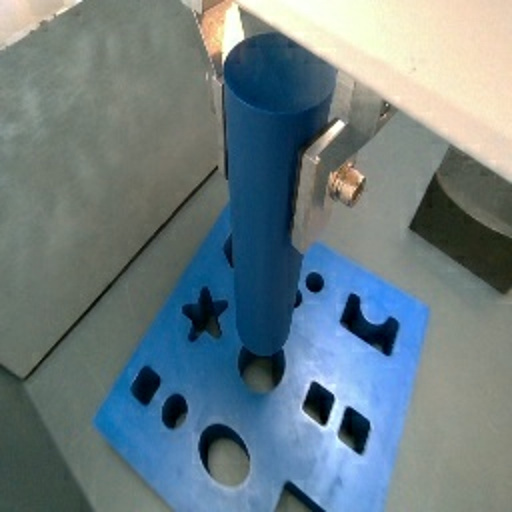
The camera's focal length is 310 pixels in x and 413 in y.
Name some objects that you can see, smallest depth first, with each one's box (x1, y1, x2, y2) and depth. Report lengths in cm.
blue board with holes: [96, 212, 428, 512]; 25.6 cm
dark metal block: [410, 148, 512, 294]; 34.2 cm
gray metal block: [0, 0, 216, 376]; 36.8 cm

